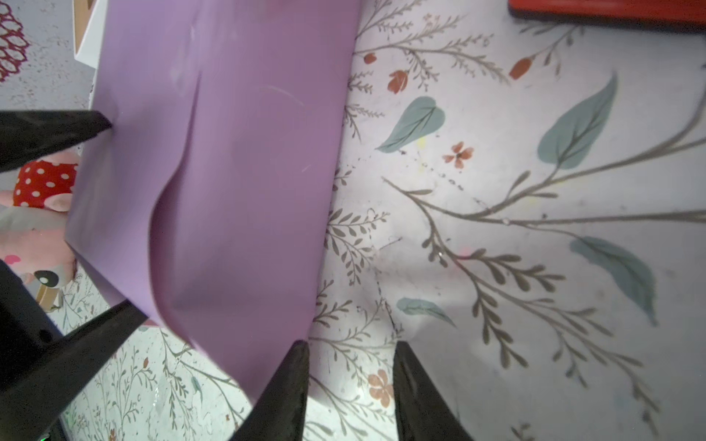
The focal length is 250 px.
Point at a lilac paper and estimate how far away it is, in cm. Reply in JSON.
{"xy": [197, 225], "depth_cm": 8.3}
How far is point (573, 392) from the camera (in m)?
0.08
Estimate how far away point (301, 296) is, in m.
0.12
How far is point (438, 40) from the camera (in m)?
0.12
